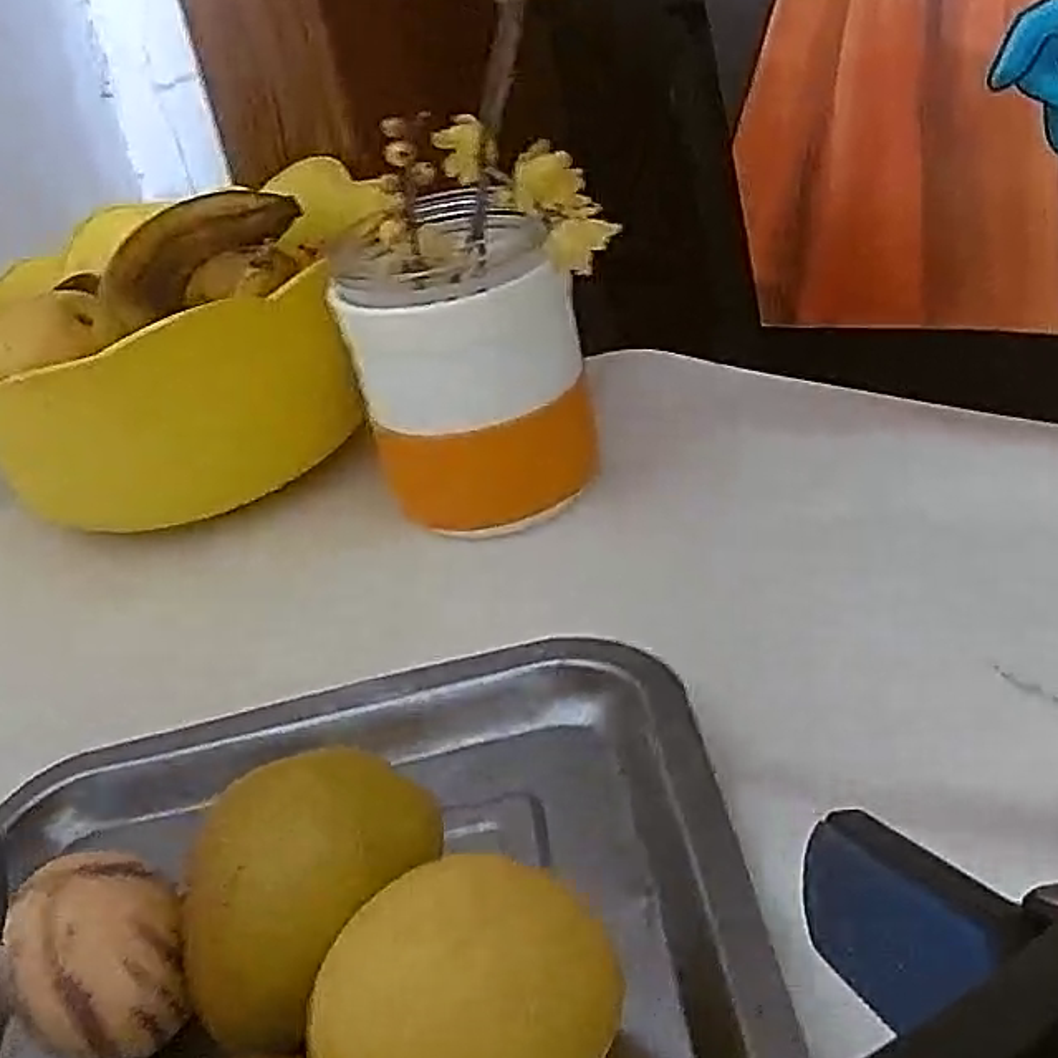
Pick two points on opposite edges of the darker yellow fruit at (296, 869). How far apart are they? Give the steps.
Actual size: about 6.8 cm
Endpoints: (194, 1012), (378, 757)
Apparent size = sqrt((378 - 194)^2 + (1012 - 757)^2) = 314 px
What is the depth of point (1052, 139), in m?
0.565
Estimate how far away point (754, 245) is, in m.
0.688
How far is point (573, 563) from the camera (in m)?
0.397
